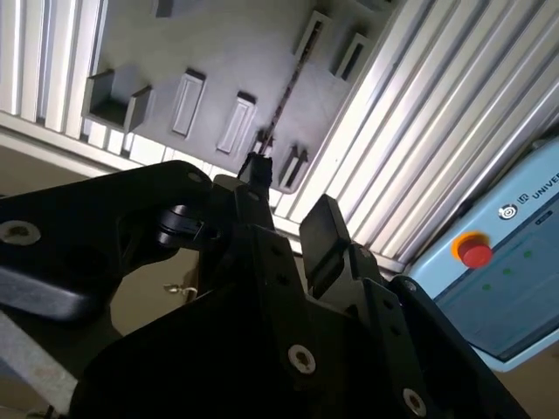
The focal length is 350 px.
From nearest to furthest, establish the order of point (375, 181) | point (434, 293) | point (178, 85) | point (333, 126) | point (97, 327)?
point (97, 327)
point (178, 85)
point (333, 126)
point (375, 181)
point (434, 293)

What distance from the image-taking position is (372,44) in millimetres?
277

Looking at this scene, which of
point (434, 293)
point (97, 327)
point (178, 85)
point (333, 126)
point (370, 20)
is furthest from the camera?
point (434, 293)

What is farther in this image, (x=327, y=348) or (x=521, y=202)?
(x=521, y=202)

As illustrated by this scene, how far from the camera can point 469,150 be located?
33.8 centimetres

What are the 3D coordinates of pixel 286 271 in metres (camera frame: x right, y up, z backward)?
(0.002, -0.015, -0.083)

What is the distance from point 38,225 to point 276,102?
263 mm

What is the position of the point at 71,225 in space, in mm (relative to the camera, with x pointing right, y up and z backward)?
(-43, -3, -71)

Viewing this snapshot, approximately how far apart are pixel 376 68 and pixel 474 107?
0.334 feet

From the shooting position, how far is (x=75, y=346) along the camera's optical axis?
2.36 inches

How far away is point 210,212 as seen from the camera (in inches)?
3.99

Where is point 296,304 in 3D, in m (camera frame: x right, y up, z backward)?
(0.004, -0.021, -0.075)

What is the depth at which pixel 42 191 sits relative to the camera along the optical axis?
0.075 metres

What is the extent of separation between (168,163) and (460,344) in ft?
0.323

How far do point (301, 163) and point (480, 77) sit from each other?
0.175 meters

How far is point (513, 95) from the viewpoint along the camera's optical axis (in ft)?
1.019

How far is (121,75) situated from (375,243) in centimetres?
30.6

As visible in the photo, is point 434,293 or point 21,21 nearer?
point 21,21

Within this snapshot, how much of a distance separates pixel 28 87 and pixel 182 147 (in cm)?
14.6

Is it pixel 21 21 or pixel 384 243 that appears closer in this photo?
pixel 21 21

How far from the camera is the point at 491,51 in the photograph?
0.960 feet

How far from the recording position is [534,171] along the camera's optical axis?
315 mm

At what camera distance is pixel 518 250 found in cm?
36.2
